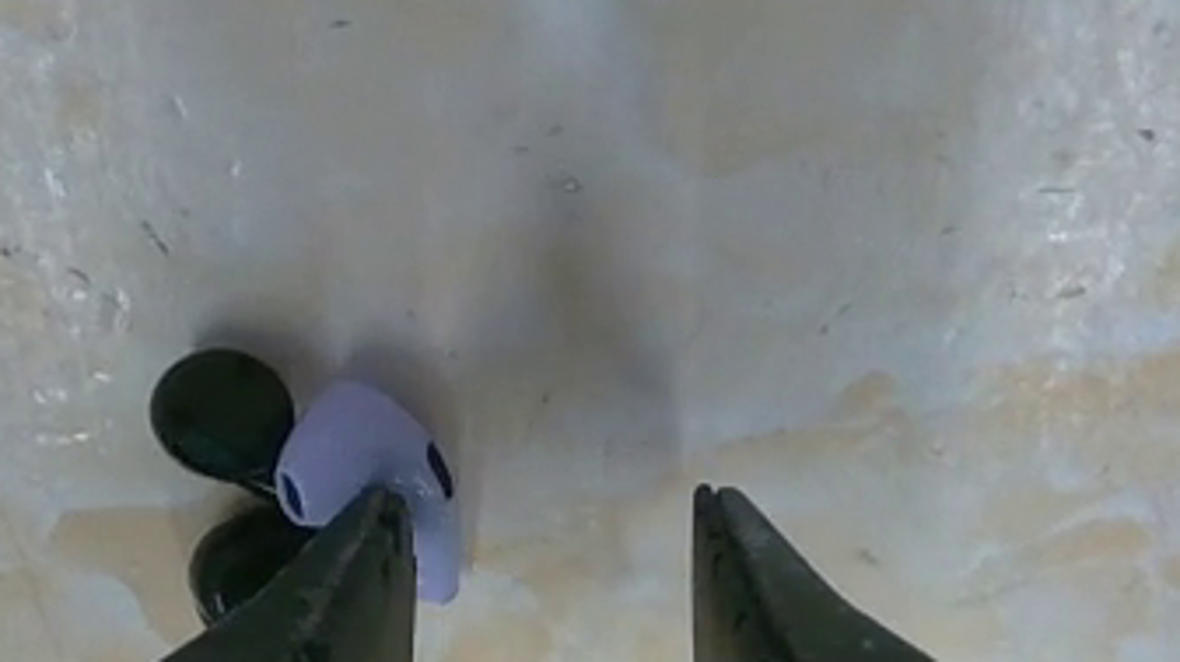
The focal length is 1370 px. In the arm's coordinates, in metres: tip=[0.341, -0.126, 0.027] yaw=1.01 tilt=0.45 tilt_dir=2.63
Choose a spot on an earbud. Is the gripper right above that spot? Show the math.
Earbud: pixel (355, 443)
Spot straight below the gripper: (559, 467)
Error right in the picture ≈ -0.022 m
Error up in the picture ≈ 0.007 m
Picture right, in the arm's axes = (cos(yaw), sin(yaw)) = (cos(1.01), sin(1.01)) = (0.532, 0.847)
Picture up, in the arm's axes = (-sin(yaw), cos(yaw)) = (-0.847, 0.532)
Move = error right * picture right + error up * picture up = -0.022 * (0.532, 0.847) + 0.007 * (-0.847, 0.532) = (-0.018, -0.015) m
Goal = tip + move = (0.341, -0.126) + (-0.018, -0.015) = (0.323, -0.141) m
Distance to move = sqrt((-0.018)^2 + (-0.015)^2) = 0.023 m
Lined up (within 0.02 m)? 0.023 >= 0.02, so no
